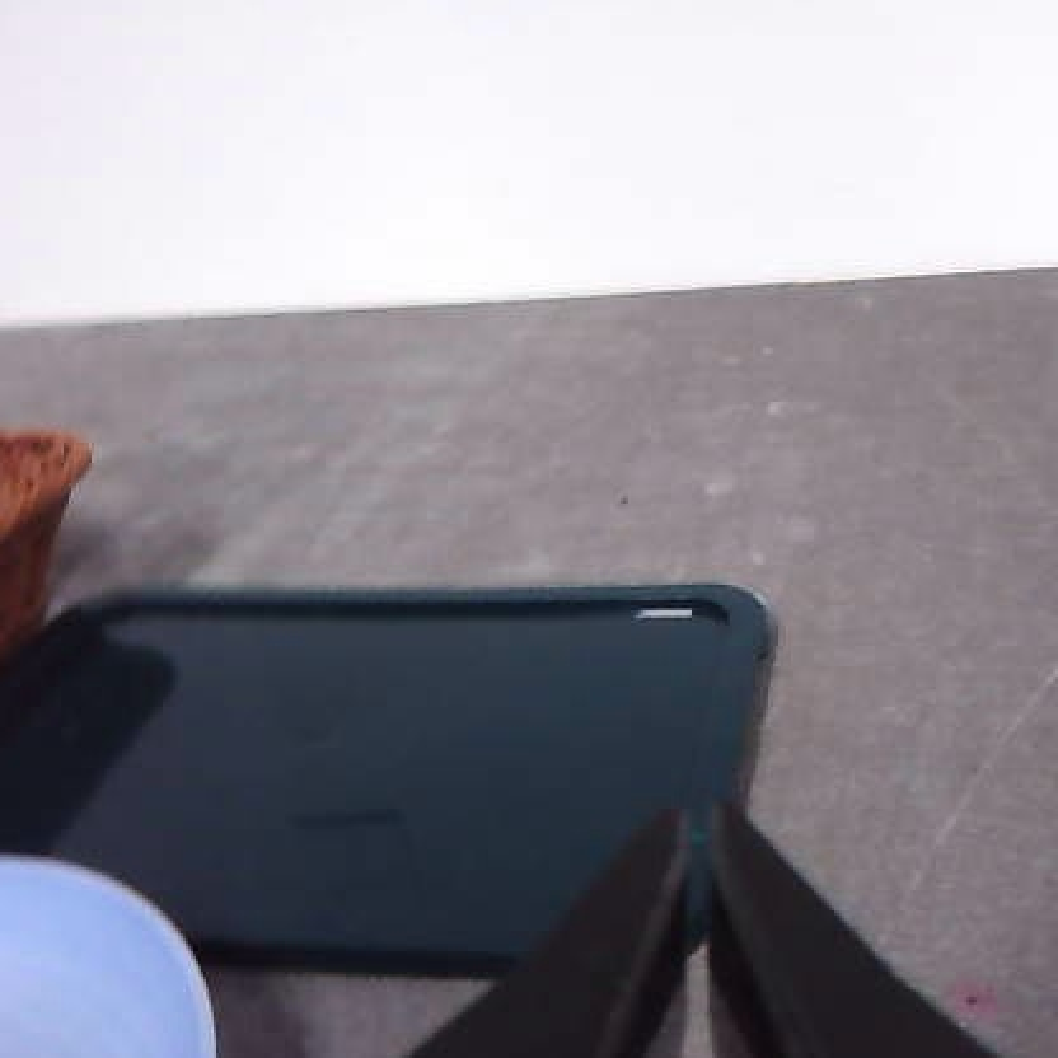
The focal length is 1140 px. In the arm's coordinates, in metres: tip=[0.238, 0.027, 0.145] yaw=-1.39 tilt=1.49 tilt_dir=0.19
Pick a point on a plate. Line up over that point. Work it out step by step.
Plate: pixel (11, 1023)
Spot straight below the gripper: below the picture
Error right in the picture ≈ -0.185 m
Error up in the picture ≈ 0.105 m
Picture right, in the arm's axes = (cos(yaw), sin(yaw)) = (cos(-1.39), sin(-1.39)) = (0.180, -0.984)
Picture up, in the arm's axes = (-sin(yaw), cos(yaw)) = (0.984, 0.180)
Move = error right * picture right + error up * picture up = -0.185 * (0.180, -0.984) + 0.105 * (0.984, 0.180) = (0.070, 0.201) m
Goal = tip + move = (0.238, 0.027) + (0.070, 0.201) = (0.308, 0.228) m
Distance to move = sqrt(0.070^2 + 0.201^2) = 0.213 m
Already lined up (within 0.02 m)? 0.213 >= 0.02, so no
